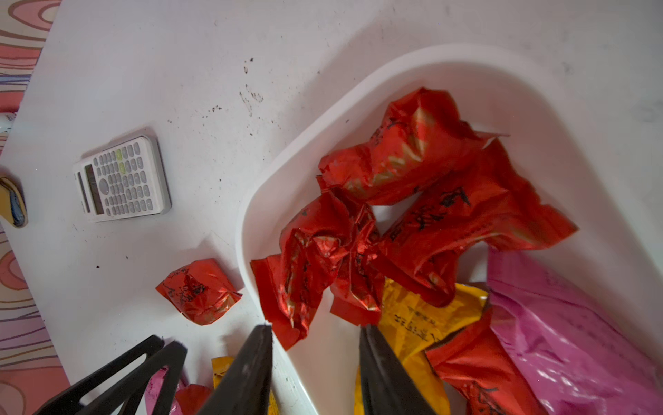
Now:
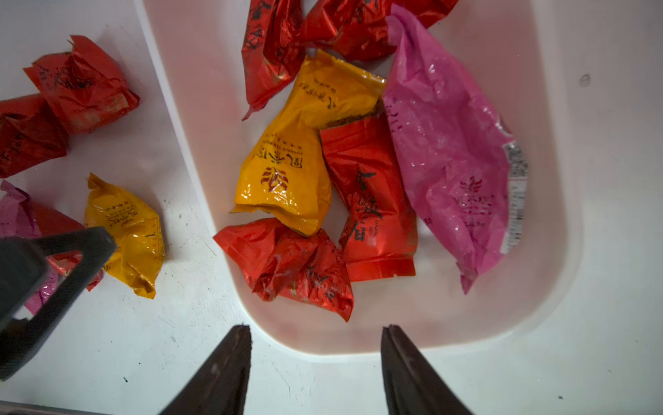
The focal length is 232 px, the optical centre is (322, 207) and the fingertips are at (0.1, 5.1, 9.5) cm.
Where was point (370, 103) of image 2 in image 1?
[471, 317]
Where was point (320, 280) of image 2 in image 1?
out of view
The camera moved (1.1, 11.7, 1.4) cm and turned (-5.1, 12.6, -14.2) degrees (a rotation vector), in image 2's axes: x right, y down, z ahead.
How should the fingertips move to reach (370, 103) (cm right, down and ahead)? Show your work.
Same point in image 1: (471, 317)
Lens distortion: small
Corrected for the turn = (471, 317) rotated by (5.1, -12.6, 14.2) degrees = (379, 307)
Disparity in y = 307 − 103 = 204 px
Pixels from centre = 307 − 207 = 100 px
Depth = (focal length × move down − pixels from centre × move ahead) ÷ disparity = (232 × 11.7 − 100 × 1.4) ÷ 204 = (2714.4 − 140) ÷ 204 = 2574.4 ÷ 204 = 12.6 cm
Right of the camera ≈ 2.6 cm
Down from the camera ≈ -5.2 cm
From the fingertips = (right, down, depth) − fingertips = (2.6, -5.2, 12.6) − (0.1, 5.1, 9.5) = (2.5, -10.3, 3.1) cm
If I closed now, would that point be between the fingertips? no
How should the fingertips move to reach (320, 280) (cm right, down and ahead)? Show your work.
Same point in image 1: out of view, so can't triangulate
Depth ≈ 13.3 cm
Right of the camera ≈ -0.1 cm
Down from the camera ≈ 3.9 cm
From the fingertips = (right, down, depth) − fingertips = (-0.1, 3.9, 13.3) − (0.1, 5.1, 9.5) = (-0.2, -1.2, 3.8) cm
If I closed now, would that point be between the fingertips? no
